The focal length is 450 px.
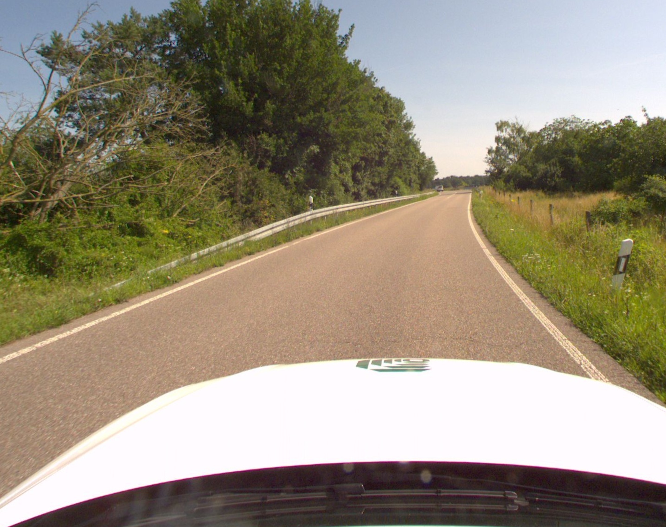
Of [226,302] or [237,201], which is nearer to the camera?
[226,302]

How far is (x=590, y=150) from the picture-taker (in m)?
51.6

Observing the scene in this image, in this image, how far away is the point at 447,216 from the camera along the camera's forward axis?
22160 mm

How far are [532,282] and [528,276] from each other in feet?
1.35

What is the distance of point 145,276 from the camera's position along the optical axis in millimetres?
7611

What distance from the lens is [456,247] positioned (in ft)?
36.5

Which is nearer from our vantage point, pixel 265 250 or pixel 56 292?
pixel 56 292

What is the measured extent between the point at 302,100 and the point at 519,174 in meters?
54.9

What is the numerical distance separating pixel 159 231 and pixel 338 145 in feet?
53.5

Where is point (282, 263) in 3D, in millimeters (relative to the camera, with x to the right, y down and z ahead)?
(-997, -27, 9559)

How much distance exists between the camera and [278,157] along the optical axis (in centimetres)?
2065

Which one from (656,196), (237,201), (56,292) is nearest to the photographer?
(56,292)

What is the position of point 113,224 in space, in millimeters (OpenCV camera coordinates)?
(-5448, -1027, 12043)

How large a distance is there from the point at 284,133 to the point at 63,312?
52.2ft

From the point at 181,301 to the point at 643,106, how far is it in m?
26.0

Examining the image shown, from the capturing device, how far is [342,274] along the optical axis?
818cm

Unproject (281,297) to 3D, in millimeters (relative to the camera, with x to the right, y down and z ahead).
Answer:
(-687, 443, 6592)

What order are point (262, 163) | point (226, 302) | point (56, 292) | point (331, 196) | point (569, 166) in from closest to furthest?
point (226, 302) → point (56, 292) → point (262, 163) → point (331, 196) → point (569, 166)

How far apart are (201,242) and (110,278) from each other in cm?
415

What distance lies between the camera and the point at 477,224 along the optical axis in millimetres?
17397

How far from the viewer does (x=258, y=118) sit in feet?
65.8

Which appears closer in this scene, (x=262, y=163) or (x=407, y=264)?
(x=407, y=264)

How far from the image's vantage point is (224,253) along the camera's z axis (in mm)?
10335
